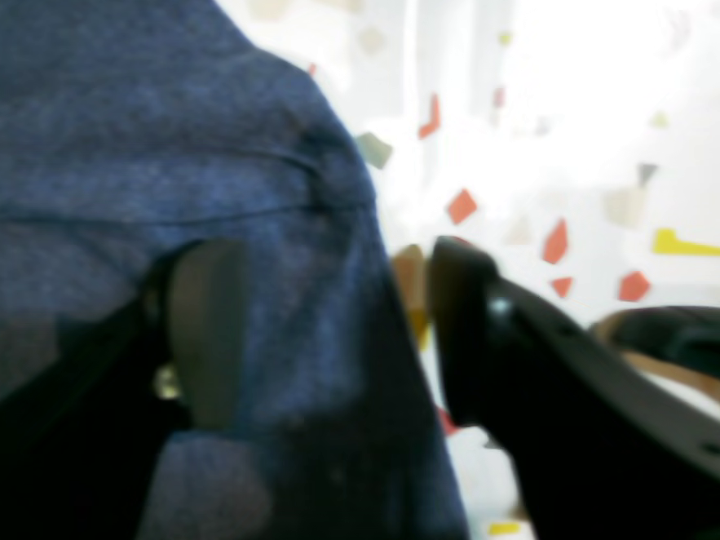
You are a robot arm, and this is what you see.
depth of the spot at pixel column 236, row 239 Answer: 9.8 centimetres
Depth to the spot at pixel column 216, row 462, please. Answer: 10.7 centimetres
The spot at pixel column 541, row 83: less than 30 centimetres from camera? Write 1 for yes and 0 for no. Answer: 1
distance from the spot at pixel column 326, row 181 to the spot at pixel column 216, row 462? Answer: 7.3 centimetres
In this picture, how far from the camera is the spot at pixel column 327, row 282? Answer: 10.3 centimetres
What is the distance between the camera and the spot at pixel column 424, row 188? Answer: 12.0 centimetres
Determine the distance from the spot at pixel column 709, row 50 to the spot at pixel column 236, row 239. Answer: 13.4 centimetres
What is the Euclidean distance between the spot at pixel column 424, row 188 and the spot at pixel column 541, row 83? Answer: 4.0 centimetres
